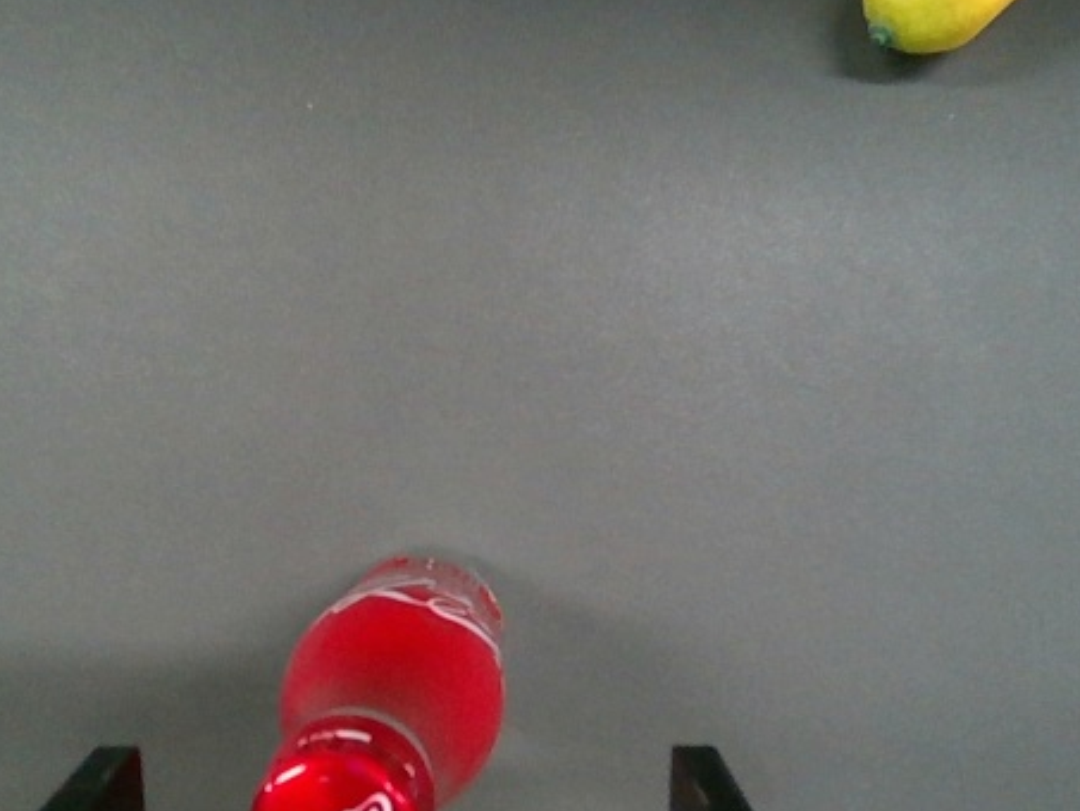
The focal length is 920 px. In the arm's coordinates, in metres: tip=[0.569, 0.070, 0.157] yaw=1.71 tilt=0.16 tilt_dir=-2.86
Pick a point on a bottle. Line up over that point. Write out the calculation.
Bottle: pixel (392, 676)
Going straight down, the gripper lands at: (397, 764)
Gap right in the picture ≈ -0.002 m
Gap up in the picture ≈ 0.011 m
Picture right, in the arm's axes = (cos(yaw), sin(yaw)) = (cos(1.71), sin(1.71)) = (-0.139, 0.990)
Picture up, in the arm's axes = (-sin(yaw), cos(yaw)) = (-0.990, -0.139)
Move = gap right · picture right + gap up · picture up = -0.002 · (-0.139, 0.990) + 0.011 · (-0.990, -0.139) = (-0.011, -0.004) m
New position = tip + move = (0.569, 0.070) + (-0.011, -0.004) = (0.558, 0.066) m
Distance to move = √((-0.011)² + (-0.004)²) = 0.012 m
Lined up already (within 0.02 m)? 0.012 < 0.02, so yes
